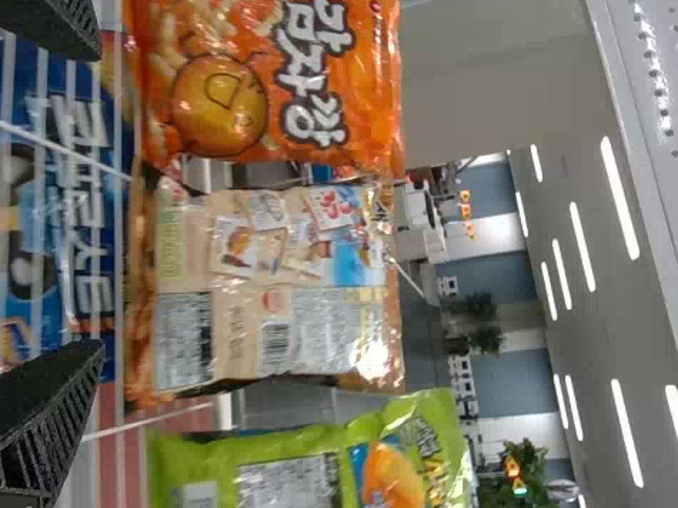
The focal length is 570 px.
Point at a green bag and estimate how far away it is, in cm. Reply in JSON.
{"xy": [384, 478], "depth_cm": 37.0}
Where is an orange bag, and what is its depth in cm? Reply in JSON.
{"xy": [254, 73], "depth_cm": 41.9}
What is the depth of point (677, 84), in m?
0.412
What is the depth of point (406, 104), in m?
1.862
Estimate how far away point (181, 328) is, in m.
0.351
